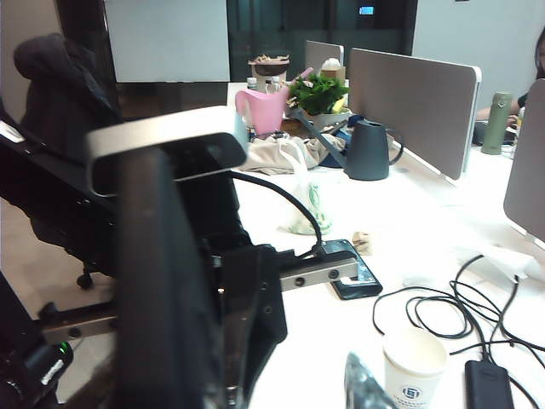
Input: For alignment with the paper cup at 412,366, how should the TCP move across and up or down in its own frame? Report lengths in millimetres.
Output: right 156 millimetres and down 304 millimetres
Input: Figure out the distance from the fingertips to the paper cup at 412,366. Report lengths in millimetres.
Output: 406 millimetres
